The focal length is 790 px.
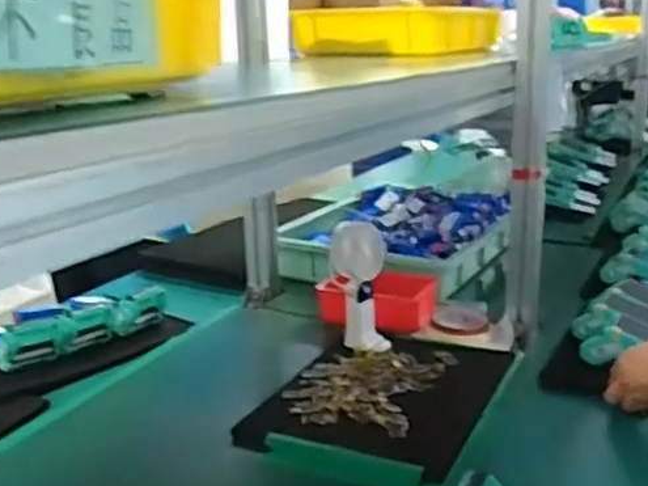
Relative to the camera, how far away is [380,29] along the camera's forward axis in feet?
4.496

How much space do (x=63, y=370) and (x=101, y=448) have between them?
12.3 centimetres

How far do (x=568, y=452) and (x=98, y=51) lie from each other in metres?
0.776

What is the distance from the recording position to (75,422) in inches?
40.31

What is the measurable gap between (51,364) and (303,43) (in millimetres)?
719

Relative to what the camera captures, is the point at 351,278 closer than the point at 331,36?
Yes

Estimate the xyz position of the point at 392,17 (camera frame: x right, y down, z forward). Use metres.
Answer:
(0.117, -0.387, 1.355)

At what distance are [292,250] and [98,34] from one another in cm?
100.3

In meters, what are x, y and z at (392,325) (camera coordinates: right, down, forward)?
(0.105, 0.127, 1.220)

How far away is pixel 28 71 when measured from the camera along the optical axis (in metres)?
0.365

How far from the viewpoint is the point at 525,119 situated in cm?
111.0

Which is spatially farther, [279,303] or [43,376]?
[279,303]

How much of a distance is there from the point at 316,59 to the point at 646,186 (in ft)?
3.537

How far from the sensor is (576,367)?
1.024 m

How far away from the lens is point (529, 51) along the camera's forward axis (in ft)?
3.548

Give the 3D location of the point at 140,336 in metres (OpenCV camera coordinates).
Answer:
(-0.282, 0.143, 1.230)

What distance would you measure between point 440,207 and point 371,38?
0.420m

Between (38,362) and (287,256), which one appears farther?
(287,256)

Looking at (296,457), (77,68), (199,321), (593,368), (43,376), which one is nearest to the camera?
(77,68)

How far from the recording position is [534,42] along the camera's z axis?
1076 millimetres

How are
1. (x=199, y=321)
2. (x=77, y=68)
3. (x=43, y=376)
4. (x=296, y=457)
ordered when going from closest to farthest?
1. (x=77, y=68)
2. (x=296, y=457)
3. (x=43, y=376)
4. (x=199, y=321)

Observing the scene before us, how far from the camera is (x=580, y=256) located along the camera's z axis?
65.98 inches

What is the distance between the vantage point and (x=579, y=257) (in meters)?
1.677
